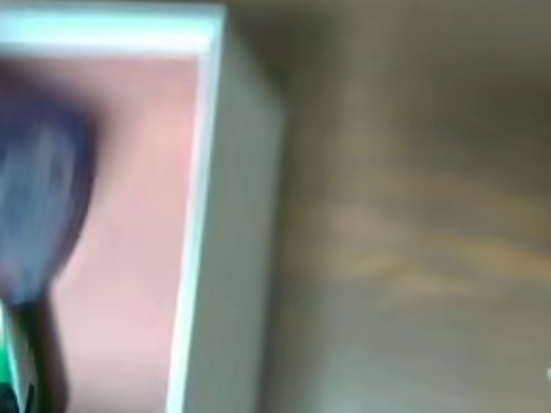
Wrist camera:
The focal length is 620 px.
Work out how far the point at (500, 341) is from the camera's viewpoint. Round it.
25 cm
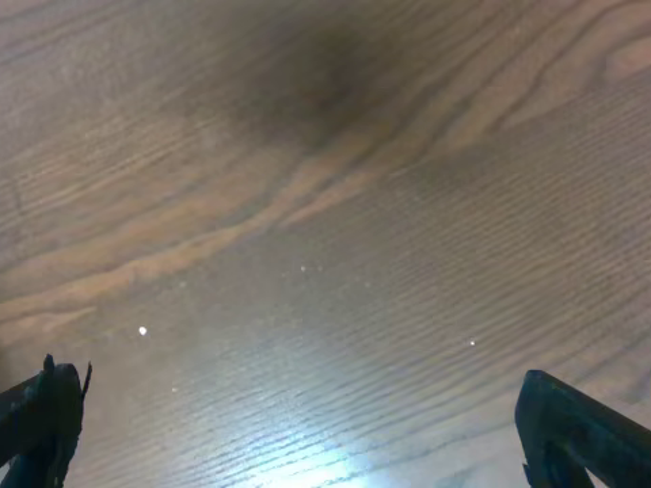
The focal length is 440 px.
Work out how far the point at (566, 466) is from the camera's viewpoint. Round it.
9 cm
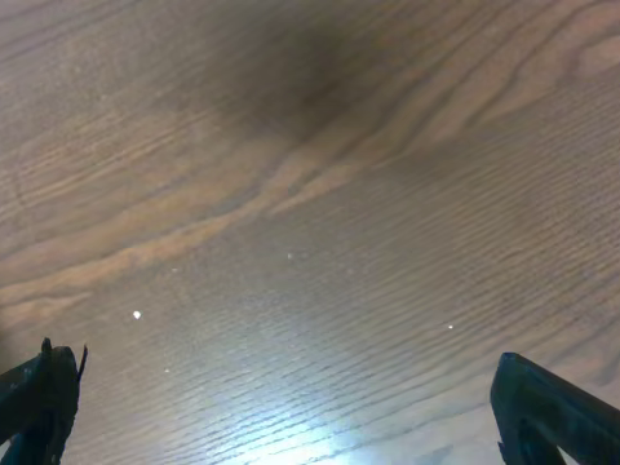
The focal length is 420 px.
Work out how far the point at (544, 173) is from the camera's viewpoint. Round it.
28 cm
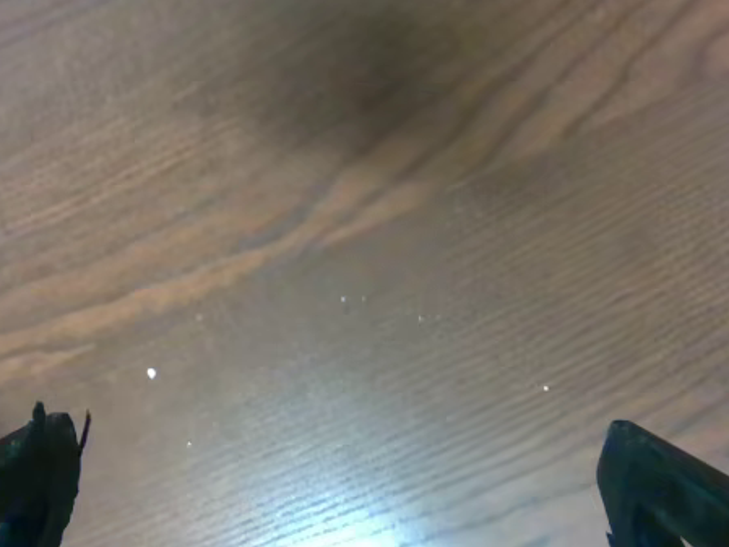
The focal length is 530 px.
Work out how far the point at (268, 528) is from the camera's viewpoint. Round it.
28 cm
